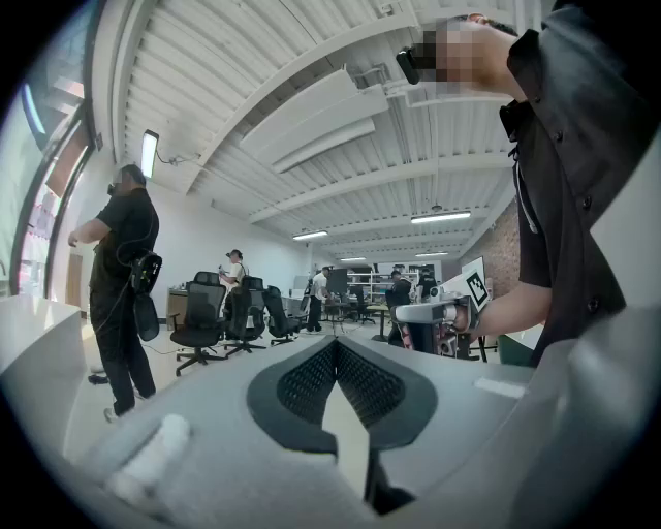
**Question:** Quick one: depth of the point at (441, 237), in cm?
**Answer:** Roughly 366.1 cm.

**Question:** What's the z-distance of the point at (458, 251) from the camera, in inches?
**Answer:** 145.1 in, roughly.

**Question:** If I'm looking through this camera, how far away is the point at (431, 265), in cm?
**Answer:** Maybe 374.6 cm.

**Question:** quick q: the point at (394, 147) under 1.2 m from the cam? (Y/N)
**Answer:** N.

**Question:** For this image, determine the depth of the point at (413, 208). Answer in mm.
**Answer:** Roughly 3021 mm from the viewpoint.

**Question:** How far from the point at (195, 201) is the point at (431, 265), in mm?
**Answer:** 5852 mm or so.

